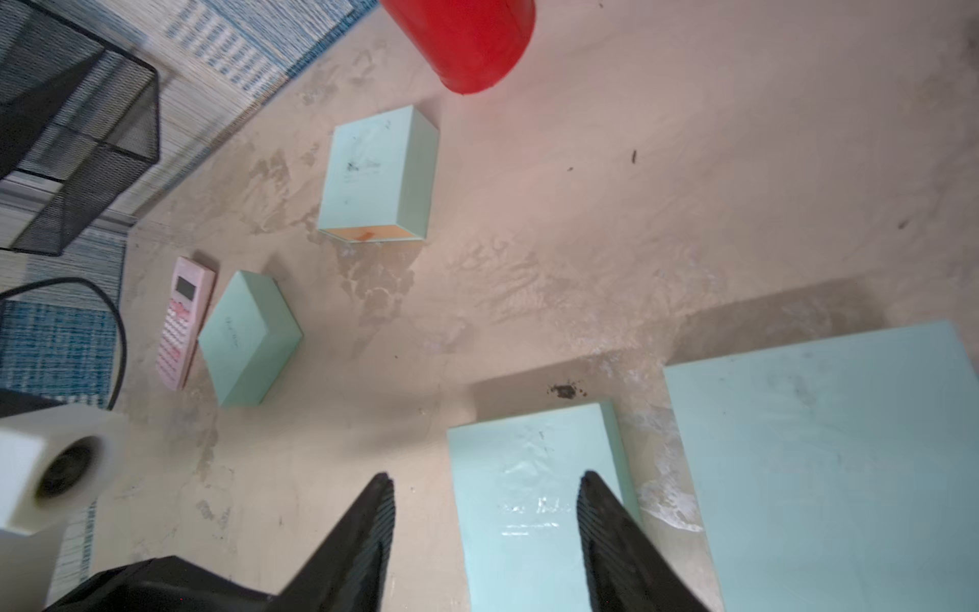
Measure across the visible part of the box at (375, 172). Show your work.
Actual size ≈ 9.8 cm
Endpoints: (327, 166), (433, 180)
Size in pixels = √((433 − 327)² + (180 − 166)²) = 107 px
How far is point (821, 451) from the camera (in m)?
0.135
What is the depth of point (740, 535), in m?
0.143
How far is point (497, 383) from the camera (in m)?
0.241
